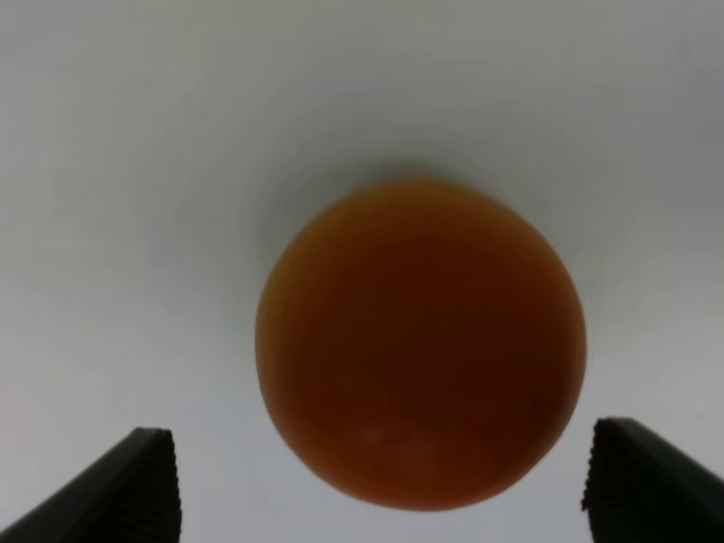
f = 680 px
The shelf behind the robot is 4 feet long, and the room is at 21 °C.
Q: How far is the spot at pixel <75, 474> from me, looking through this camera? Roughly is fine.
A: About 17 centimeters.
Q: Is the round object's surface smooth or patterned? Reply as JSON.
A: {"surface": "smooth"}
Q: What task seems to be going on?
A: The gripper seems to be positioned over a rounded object, perhaps to pick it up.
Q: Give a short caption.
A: A rounded, reddish-brown object sits on a pale surface between two dark gripper tips.
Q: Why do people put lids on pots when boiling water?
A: A lid traps heat, so the water boils sooner.
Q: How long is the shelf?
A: The shelf is 4 feet long.
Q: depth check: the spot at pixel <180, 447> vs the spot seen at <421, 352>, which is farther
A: The spot at pixel <180, 447>.
